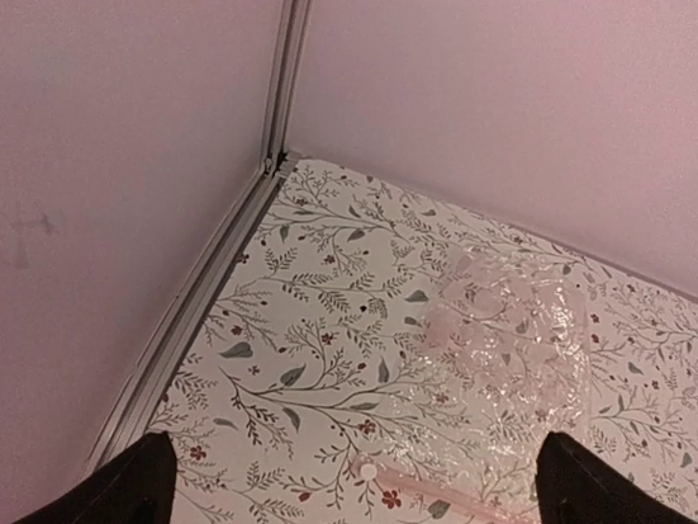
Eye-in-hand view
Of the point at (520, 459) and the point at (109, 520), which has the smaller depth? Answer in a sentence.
Between the point at (520, 459) and the point at (109, 520), the one that comes first in depth is the point at (109, 520).
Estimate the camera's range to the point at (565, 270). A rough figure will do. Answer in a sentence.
The range from the camera to the point at (565, 270) is 0.63 meters.
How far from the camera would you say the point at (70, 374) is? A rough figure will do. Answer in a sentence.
From where the picture was taken, the point at (70, 374) is about 0.30 meters away.
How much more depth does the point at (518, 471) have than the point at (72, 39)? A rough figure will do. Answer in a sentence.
The point at (518, 471) sits deeper in the scene than the point at (72, 39), by 0.21 meters.
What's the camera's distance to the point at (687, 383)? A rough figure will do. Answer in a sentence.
The point at (687, 383) is at a depth of 0.52 meters.
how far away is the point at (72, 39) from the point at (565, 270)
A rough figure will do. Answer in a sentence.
The estimated distance from the point at (72, 39) to the point at (565, 270) is 0.68 meters.
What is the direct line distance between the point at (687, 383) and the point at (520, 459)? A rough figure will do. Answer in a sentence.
The segment joining the point at (687, 383) and the point at (520, 459) has a length of 0.37 meters.
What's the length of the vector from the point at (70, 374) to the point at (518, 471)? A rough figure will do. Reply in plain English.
Straight-line distance, the point at (70, 374) to the point at (518, 471): 0.44 meters.
